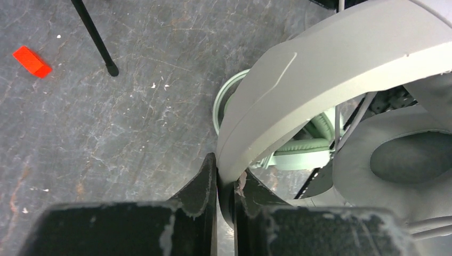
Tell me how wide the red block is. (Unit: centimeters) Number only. 2.9
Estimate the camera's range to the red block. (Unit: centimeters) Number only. 40.4
